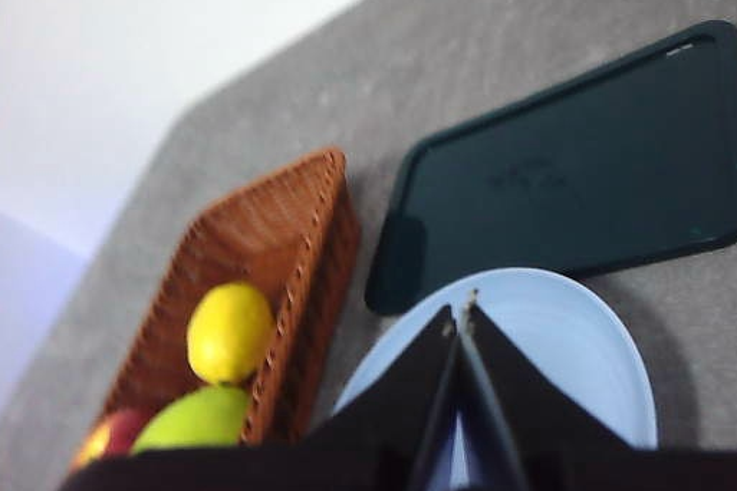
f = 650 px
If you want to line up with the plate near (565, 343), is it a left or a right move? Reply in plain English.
To reach the plate near (565, 343), the hand has to go right.
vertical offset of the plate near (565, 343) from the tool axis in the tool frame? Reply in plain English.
For the arm to point straight at the plate near (565, 343), its up/down shift in the gripper frame is 4.8 inches down.
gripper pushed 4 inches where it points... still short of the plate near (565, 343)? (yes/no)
yes
